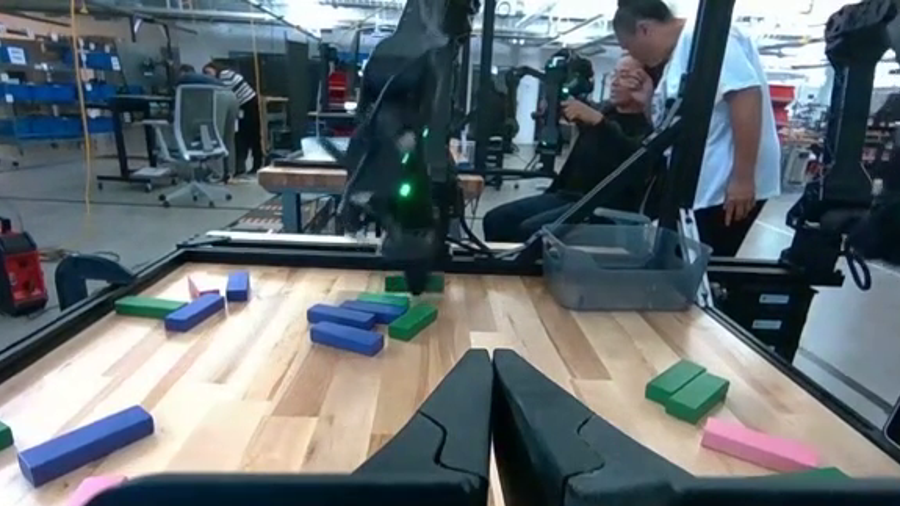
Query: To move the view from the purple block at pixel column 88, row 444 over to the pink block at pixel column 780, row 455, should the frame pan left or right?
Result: Right.
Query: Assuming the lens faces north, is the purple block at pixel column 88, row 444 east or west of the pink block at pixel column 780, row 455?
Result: West.
